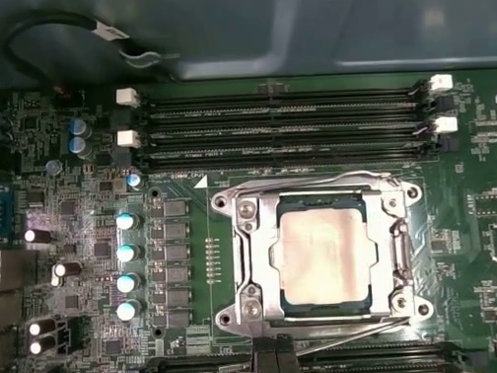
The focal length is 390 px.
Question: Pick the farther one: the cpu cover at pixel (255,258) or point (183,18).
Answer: The cpu cover at pixel (255,258).

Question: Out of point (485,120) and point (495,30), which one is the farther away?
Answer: Point (485,120).

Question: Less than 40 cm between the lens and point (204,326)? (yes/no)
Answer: Yes.

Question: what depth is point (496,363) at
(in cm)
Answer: Roughly 18.0 cm.

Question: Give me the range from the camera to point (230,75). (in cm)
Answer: Roughly 20.2 cm.

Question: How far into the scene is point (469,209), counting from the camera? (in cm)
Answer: Roughly 19.1 cm.

